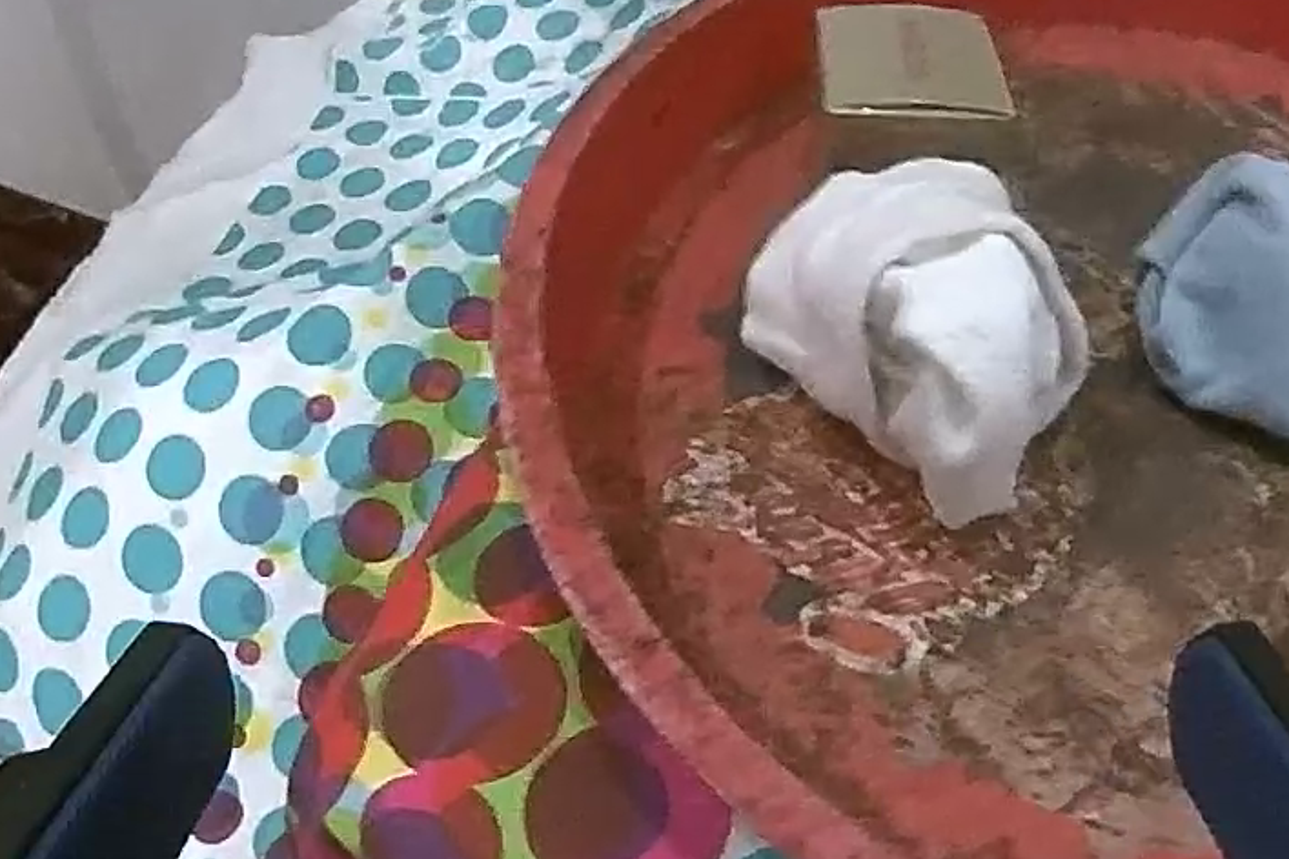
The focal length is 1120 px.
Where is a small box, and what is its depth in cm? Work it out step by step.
Pixel: (913, 79)
Endpoints: (820, 89), (1007, 81)
Size in the image = sqrt((1007 - 820)^2 + (89 - 81)^2) = 187 px
True size ≈ 4.5 cm
Depth = focal length * true size / size in the image = 1120 * 4.5 / 187 = 27.0 cm
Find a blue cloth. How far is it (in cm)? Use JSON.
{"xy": [1277, 310], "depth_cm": 21.5}
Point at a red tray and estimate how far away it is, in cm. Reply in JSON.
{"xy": [994, 794], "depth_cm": 17.5}
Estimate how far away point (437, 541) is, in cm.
22.2
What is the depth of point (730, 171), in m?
0.301
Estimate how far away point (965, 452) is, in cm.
18.9
